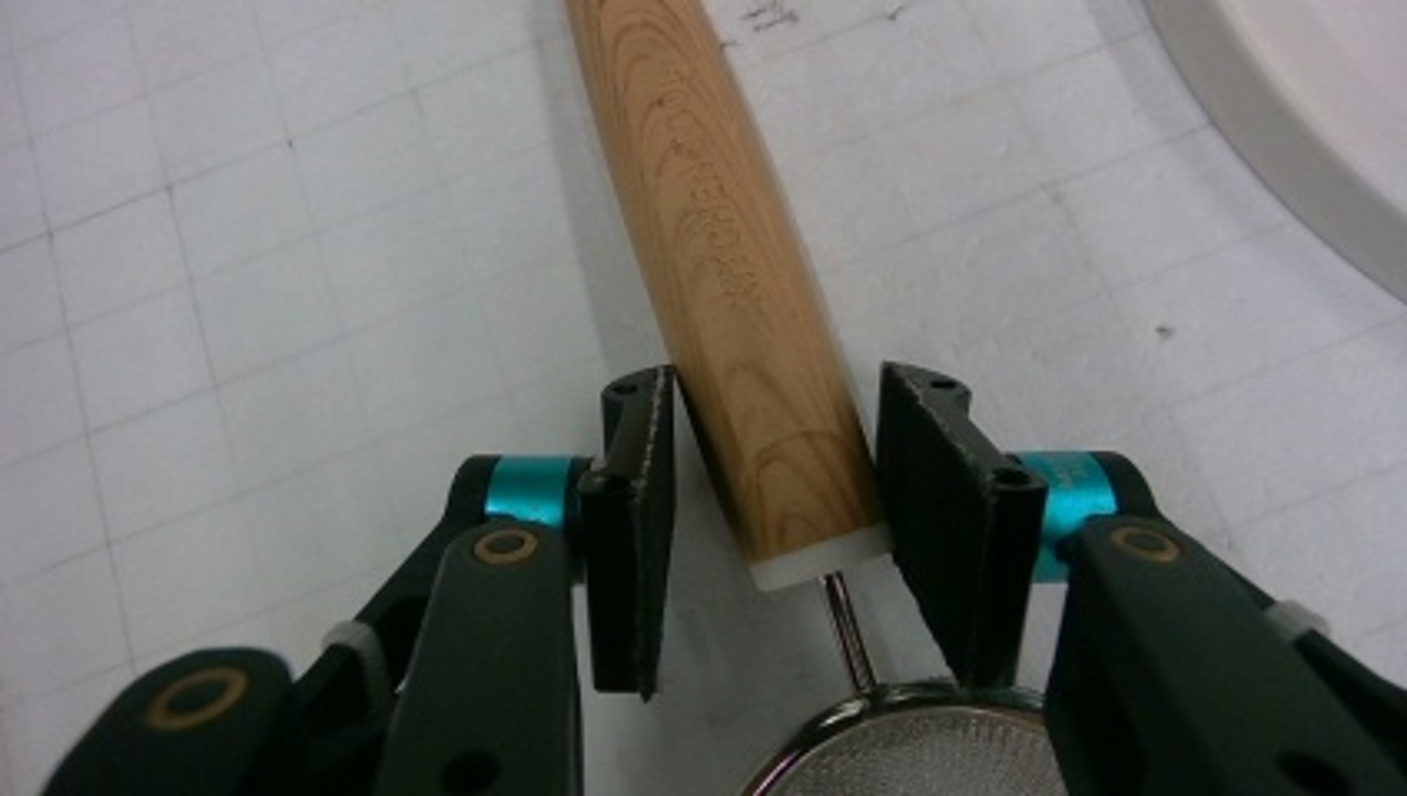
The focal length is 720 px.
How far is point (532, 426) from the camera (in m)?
0.117
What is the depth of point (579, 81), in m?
0.126
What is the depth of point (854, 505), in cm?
9.0
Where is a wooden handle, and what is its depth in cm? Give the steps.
Pixel: (735, 303)
Opposite edges: (651, 301), (801, 249)
Size in pixels = sqrt((801 - 651)^2 + (301 - 249)^2) = 159 px
Actual size ≈ 2.2 cm
Depth = focal length * actual size / size in pixels = 720 * 2.2 / 159 = 10.0 cm
